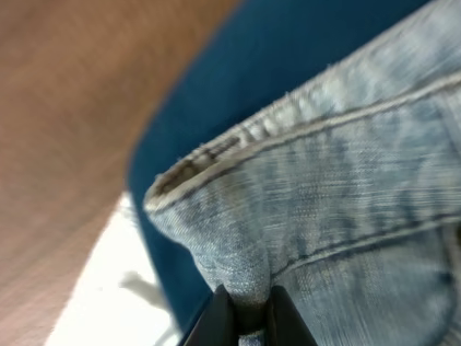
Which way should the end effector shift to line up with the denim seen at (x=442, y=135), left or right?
right
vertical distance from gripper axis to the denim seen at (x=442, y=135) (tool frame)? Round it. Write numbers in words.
up: three centimetres
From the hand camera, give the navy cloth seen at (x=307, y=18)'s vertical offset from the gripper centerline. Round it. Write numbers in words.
up: seven centimetres
